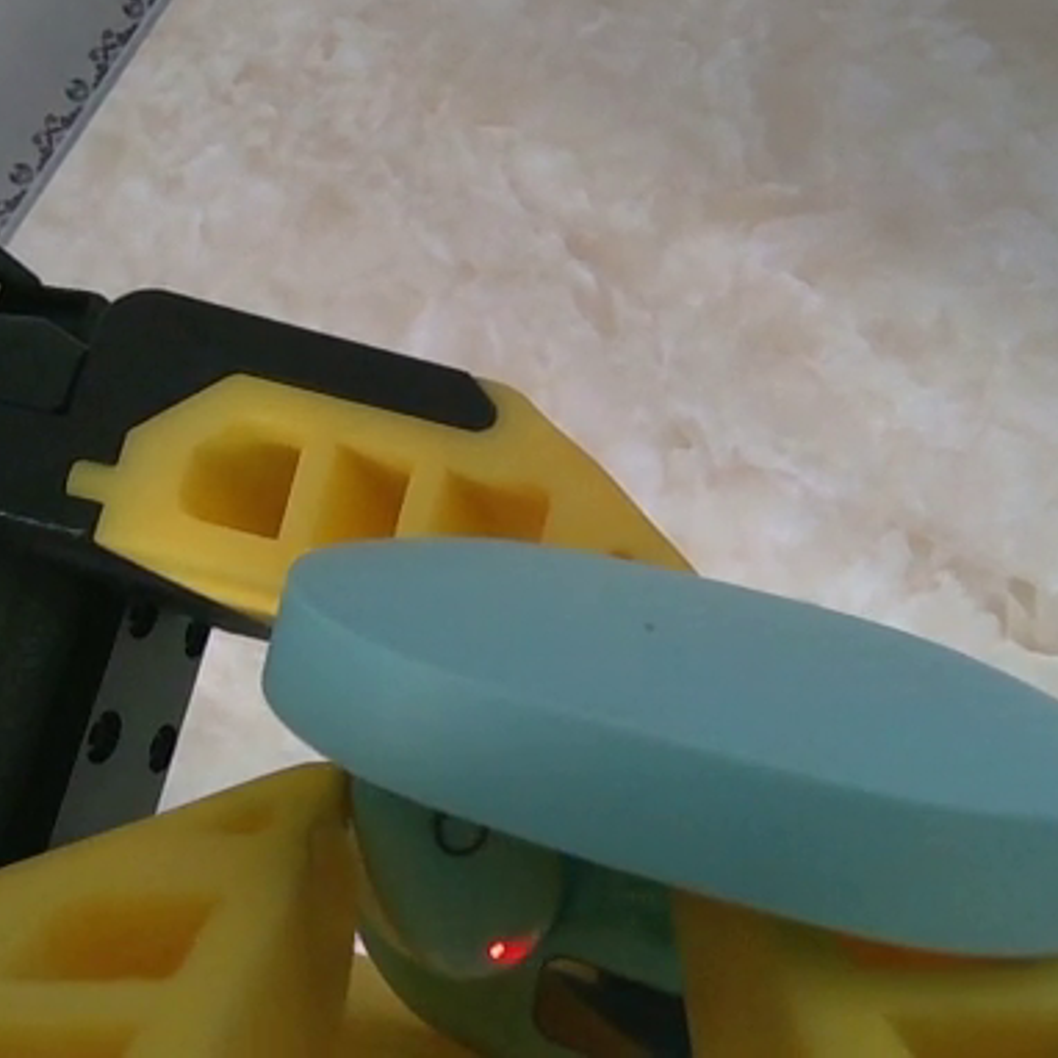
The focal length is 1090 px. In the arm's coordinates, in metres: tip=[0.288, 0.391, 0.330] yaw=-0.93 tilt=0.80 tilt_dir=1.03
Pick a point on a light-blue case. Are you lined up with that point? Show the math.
Light-blue case: pixel (704, 740)
Where the gripper would land, going straight down: (517, 816)
Error right in the image: about 0.023 m
Error up in the image: about 0.007 m
Image right, in the arm's axes = (cos(yaw), sin(yaw)) = (cos(-0.93), sin(-0.93)) = (0.598, -0.802)
Image up, in the arm's axes = (-sin(yaw), cos(yaw)) = (0.802, 0.598)
Move = error right * image right + error up * image up = 0.023 * (0.598, -0.802) + 0.007 * (0.802, 0.598) = (0.019, -0.014) m
New position = tip + move = (0.288, 0.391) + (0.019, -0.014) = (0.307, 0.377) m
Length of the move = sqrt(0.019^2 + (-0.014)^2) = 0.024 m
Lined up (within 0.02 m)? 0.024 >= 0.02, so no
